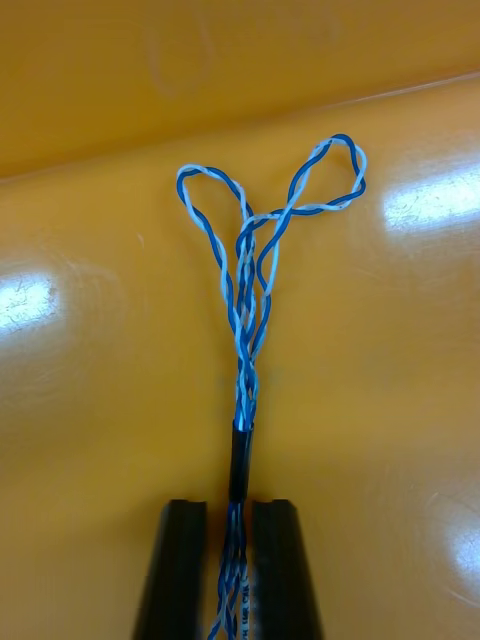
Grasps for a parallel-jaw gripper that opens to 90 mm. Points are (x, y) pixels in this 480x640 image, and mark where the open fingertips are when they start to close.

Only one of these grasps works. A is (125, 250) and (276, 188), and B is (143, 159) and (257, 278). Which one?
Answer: A

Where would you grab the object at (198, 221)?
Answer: [[155, 256], [258, 210]]

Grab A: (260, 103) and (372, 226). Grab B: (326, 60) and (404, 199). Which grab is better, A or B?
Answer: A

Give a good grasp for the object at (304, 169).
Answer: [[276, 122], [353, 210]]

